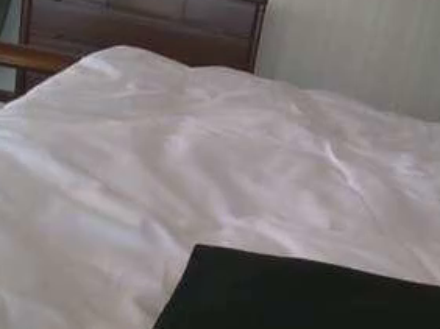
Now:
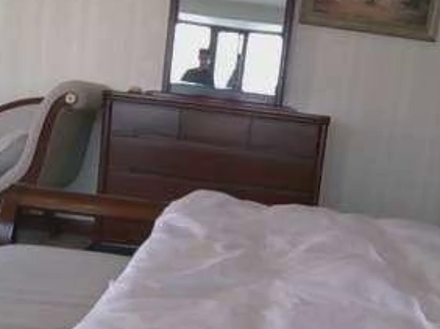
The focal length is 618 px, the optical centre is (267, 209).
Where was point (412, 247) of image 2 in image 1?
[335, 110]
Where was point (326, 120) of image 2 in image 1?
[265, 0]
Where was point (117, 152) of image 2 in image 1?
[40, 15]
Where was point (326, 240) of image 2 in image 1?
[248, 94]
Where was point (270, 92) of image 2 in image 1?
out of view
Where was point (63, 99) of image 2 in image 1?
out of view
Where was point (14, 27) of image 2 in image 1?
out of view
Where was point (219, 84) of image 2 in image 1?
out of view
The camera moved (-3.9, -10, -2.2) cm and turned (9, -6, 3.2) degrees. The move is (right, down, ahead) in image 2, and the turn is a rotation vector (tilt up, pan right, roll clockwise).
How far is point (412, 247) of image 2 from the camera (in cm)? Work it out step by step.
Same point in image 1: (335, 110)
Lens distortion: small
Corrected for the turn = (335, 110) rotated by (-9, 6, -3.2) degrees = (397, 202)
Shift in y = 202 − 247 = -45 px
Pixels from centre = 202 − 209 = -7 px
Depth = (focal length × move down − pixels from centre × move ahead) / shift = (618 × (-10) − (-7) × (-2.2)) / (-45) = (-6180 − 15.4) / (-45) = -6195.4 / (-45) = 137.7 cm
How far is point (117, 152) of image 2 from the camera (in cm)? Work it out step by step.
Same point in image 1: (40, 15)
Lens distortion: small
Corrected for the turn = (40, 15) rotated by (-9, 6, -3.2) degrees = (110, 132)
Shift in y = 132 − 152 = -20 px
Pixels from centre = 132 − 209 = -77 px
Depth = (focal length × move down − pixels from centre × move ahead) / shift = (618 × (-10) − (-77) × (-2.2)) / (-20) = (-6180 − 169.4) / (-20) = -6349.4 / (-20) = 317.5 cm
